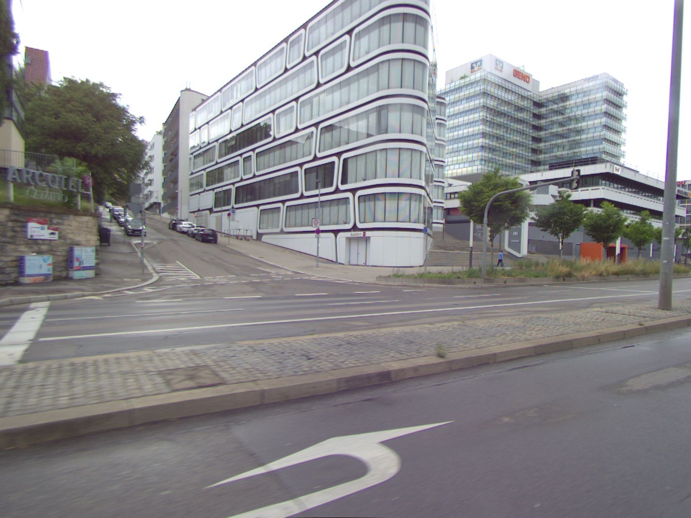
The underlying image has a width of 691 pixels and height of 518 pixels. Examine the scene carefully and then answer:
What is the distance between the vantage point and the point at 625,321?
8.87m

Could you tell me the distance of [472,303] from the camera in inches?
540

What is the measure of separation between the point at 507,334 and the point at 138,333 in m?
6.63

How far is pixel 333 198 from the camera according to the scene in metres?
40.9

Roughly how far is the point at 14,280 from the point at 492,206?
24.3 meters

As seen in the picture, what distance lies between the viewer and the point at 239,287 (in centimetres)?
1764

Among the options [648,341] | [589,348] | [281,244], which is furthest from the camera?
[281,244]

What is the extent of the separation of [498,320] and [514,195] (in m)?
19.8

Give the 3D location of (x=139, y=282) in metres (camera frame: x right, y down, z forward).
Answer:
(-8.96, 0.98, 18.30)

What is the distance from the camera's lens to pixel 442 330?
7.46 metres

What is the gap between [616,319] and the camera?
9.22 metres

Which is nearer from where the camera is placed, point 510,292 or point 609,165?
point 510,292

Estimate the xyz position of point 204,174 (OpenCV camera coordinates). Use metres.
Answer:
(-22.92, -13.13, 68.62)

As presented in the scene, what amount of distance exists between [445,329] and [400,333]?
3.41ft

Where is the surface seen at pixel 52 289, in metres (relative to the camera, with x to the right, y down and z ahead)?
(-10.02, 1.00, 14.32)

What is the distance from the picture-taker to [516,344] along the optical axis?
6704 millimetres

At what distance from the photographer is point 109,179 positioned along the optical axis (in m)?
45.8

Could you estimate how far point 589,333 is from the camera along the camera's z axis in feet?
26.1

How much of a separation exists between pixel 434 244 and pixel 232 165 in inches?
1237

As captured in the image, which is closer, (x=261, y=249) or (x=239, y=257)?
(x=239, y=257)

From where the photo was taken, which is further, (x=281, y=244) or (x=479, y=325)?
(x=281, y=244)

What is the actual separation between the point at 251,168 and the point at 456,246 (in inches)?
1075

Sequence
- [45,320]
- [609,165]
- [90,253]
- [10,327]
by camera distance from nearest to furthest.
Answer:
[10,327], [45,320], [90,253], [609,165]
